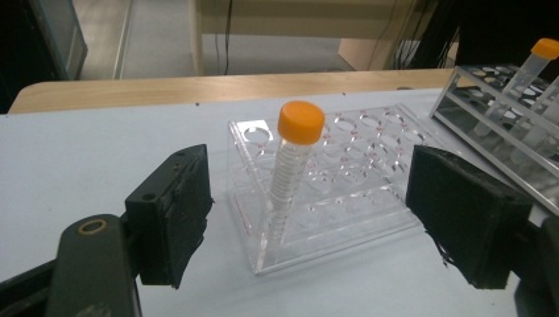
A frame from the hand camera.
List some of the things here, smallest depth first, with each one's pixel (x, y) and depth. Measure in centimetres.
1. orange-capped plastic tube: [301, 122], 12.5 cm
2. clear acrylic tube rack: [351, 192], 17.2 cm

